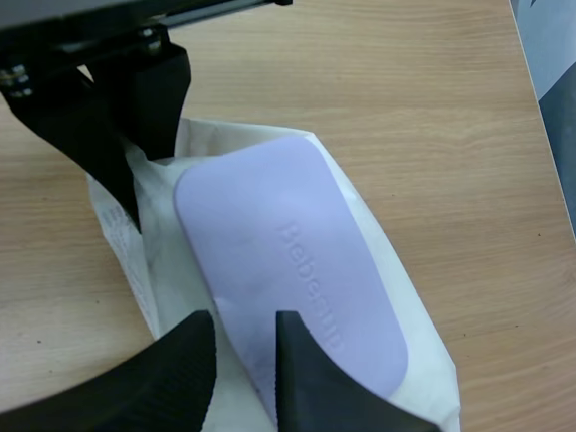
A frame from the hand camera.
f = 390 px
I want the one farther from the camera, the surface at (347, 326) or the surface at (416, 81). the surface at (416, 81)
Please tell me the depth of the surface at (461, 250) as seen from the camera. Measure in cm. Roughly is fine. 27 centimeters
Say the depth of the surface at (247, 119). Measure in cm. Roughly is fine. 24 centimeters
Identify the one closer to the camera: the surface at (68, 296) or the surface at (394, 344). the surface at (394, 344)
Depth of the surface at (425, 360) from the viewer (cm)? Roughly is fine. 15 centimeters
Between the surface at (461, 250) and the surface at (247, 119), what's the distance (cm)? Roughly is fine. 17 centimeters
